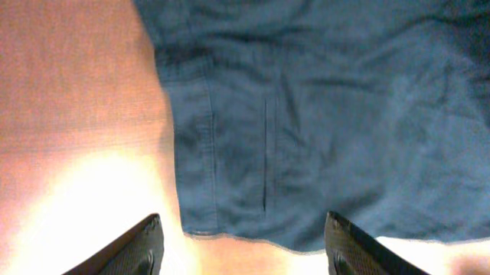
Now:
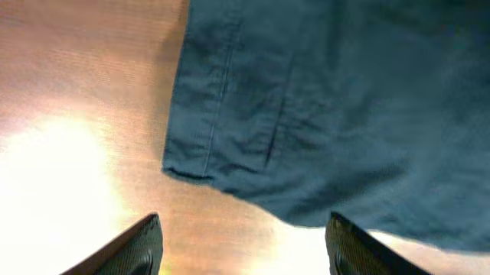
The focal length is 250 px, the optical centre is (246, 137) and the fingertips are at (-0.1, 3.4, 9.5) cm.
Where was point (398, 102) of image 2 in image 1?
[359, 142]
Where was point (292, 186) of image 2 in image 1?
[291, 222]
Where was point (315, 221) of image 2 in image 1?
[318, 246]
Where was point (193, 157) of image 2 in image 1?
[205, 219]
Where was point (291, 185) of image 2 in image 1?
[290, 222]
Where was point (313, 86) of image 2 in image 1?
[287, 143]
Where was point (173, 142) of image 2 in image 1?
[186, 211]
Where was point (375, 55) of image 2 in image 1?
[330, 109]
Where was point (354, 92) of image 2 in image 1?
[321, 141]
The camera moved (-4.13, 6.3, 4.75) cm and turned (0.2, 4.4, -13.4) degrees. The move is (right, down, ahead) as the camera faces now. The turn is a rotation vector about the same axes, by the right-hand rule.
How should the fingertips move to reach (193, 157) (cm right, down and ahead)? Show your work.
Same point in image 1: (205, 219)
Lens distortion: small
With the camera's turn undone = (205, 219) rotated by (-0.2, -4.4, 13.4) degrees = (167, 207)
Parallax in y = 207 - 157 = 50 px
Pixels from centre = 207 - 137 = 70 px
Depth = (focal length · move down - pixels from centre · move ahead) / parallax = (250 · 6.3 - 70 · 4.75) / 50 = (1575 - 332.5) / 50 = 1242.5 / 50 = 24.9 cm
Right of the camera = (x - centre x) · depth / focal length = (193 - 246) · 24.9 / 250 = -5.3 cm
Down from the camera = (y - centre y) · depth / focal length = (157 - 137) · 24.9 / 250 = 2.0 cm
Offset = (right, down, depth) - fingertips = (-5.3, 2.0, 24.9) - (-0.1, 3.4, 9.5) = (-5.2, -1.4, 15.4) cm
Would the fingertips close on that exact spot? no
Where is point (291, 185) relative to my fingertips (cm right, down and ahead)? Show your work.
Same point in image 1: (290, 222)
Lens distortion: small
With the camera's turn undone = (290, 222) rotated by (-0.2, -4.4, 13.4) degrees = (250, 228)
Parallax in y = 228 - 185 = 43 px
Pixels from centre = 228 - 137 = 91 px
Depth = (focal length · move down - pixels from centre · move ahead) / parallax = (250 · 6.3 - 91 · 4.75) / 43 = (1575 - 432.25) / 43 = 1142.75 / 43 = 26.6 cm
Right of the camera = (x - centre x) · depth / focal length = (291 - 246) · 26.6 / 250 = 4.8 cm
Down from the camera = (y - centre y) · depth / focal length = (185 - 137) · 26.6 / 250 = 5.1 cm
Offset = (right, down, depth) - fingertips = (4.8, 5.1, 26.6) - (-0.1, 3.4, 9.5) = (4.9, 1.7, 17.1) cm
Would the fingertips close on that exact spot? no
